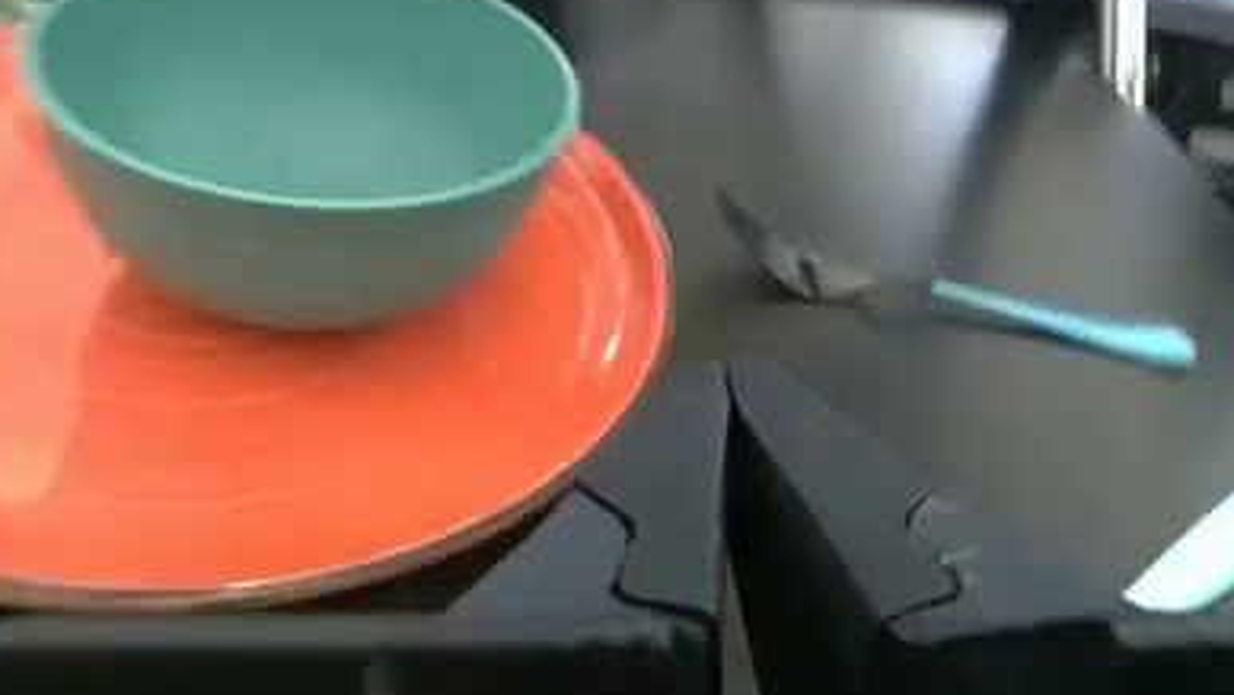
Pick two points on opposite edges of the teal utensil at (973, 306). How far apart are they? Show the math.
Actual span: about 18.5 cm
Opposite edges: (735, 234), (1183, 371)
Span in the image = sqrt((1183 - 735)^2 + (371 - 234)^2) = 468 px
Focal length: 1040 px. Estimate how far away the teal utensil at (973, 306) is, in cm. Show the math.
Distance from the camera = focal length * actual span / span in the image = 1040 * 18.5 / 468 = 41.1 cm
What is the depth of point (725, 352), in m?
0.356
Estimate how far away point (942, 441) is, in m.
0.345
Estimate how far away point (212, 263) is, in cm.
25.1
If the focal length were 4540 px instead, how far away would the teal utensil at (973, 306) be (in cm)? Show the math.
Distance from the camera = focal length * actual span / span in the image = 4540 * 18.5 / 468 = 179.5 cm
